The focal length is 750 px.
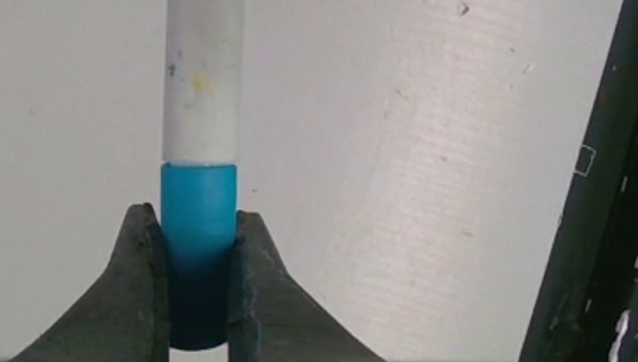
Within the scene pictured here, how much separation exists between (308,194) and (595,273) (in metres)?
0.140

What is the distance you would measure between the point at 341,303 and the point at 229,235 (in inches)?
8.28

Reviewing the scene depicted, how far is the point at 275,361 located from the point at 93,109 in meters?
0.235

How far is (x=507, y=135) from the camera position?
1.113 feet

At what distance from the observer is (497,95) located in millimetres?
336

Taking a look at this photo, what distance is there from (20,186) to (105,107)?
0.046 m

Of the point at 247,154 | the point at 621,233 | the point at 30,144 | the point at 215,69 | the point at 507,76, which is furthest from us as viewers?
the point at 621,233

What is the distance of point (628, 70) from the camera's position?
0.356 meters

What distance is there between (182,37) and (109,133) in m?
0.190

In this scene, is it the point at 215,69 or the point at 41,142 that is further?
the point at 41,142

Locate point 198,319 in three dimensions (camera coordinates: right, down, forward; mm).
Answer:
(-15, 17, 91)

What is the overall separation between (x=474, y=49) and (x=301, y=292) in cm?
24.9

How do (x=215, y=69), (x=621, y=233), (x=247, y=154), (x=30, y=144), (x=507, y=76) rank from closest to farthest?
(x=215, y=69), (x=30, y=144), (x=247, y=154), (x=507, y=76), (x=621, y=233)

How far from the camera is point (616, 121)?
1.172 feet

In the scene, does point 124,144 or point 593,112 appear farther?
point 593,112

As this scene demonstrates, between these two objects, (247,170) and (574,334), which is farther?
(574,334)

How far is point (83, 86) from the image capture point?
0.947ft

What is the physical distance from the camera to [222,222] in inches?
4.72

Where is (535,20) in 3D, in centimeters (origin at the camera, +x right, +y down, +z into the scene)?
(9.2, -7.0, 33.7)

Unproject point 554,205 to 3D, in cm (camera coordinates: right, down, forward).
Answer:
(10.2, 1.0, 34.8)

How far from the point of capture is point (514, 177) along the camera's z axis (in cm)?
34.2

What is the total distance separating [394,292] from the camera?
0.332 meters

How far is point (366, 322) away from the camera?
330 mm
